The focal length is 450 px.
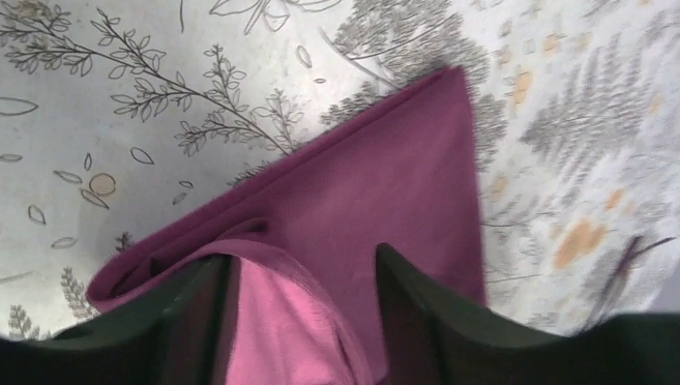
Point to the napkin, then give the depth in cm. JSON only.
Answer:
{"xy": [304, 352], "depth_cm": 20.2}

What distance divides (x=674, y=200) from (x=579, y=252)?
18.4cm

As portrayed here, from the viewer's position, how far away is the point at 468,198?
0.237 metres

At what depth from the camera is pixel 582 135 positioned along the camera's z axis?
0.299 m

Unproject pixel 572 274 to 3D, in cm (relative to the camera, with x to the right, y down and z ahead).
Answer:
(20.6, 7.3, 40.7)

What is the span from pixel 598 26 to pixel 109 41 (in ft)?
0.831

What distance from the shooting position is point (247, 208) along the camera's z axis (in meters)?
0.157

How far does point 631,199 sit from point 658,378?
0.447 meters

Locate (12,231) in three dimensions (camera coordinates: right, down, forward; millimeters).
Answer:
(-92, 11, 118)

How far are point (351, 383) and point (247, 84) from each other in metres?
0.162

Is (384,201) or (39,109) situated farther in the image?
(384,201)

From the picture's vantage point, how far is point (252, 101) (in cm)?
14.6

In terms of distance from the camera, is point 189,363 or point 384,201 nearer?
point 189,363

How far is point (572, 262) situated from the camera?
393 mm

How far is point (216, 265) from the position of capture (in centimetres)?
11.5

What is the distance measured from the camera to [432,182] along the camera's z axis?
211 mm

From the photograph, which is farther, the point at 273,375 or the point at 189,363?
the point at 273,375

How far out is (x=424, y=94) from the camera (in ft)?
0.617
